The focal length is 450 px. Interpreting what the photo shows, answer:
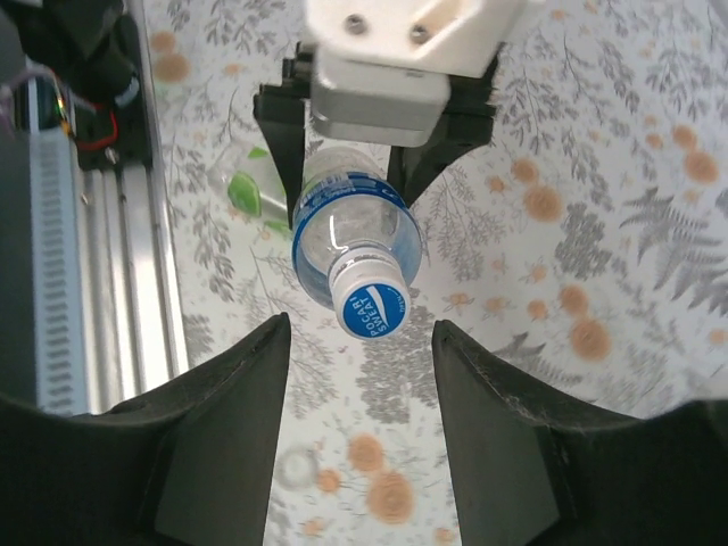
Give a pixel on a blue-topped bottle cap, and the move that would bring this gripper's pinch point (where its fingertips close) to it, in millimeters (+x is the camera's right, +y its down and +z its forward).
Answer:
[373,308], offset (5, -5, 23)

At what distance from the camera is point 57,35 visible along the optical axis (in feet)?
1.196

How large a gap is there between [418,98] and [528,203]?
372 mm

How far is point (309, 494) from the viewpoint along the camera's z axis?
1.233ft

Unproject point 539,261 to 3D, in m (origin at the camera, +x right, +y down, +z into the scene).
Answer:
(0.176, -0.010, 0.452)

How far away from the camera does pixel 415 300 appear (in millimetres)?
433

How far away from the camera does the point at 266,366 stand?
11.4cm

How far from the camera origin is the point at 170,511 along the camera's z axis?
6.4cm

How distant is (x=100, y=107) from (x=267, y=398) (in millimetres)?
470

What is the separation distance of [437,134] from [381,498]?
30.7cm

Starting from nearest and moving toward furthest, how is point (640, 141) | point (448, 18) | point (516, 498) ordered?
point (516, 498) → point (448, 18) → point (640, 141)

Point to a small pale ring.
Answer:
(298,468)

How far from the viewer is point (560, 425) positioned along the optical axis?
0.198 ft

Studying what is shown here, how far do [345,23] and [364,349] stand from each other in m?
0.320

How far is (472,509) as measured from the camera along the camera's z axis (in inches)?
3.77

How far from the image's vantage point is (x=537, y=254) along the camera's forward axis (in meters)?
0.455

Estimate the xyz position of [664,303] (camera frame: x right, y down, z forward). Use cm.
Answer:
(30.0, 3.2, 44.6)

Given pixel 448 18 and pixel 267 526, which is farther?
pixel 267 526

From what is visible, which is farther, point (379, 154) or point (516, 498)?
point (379, 154)
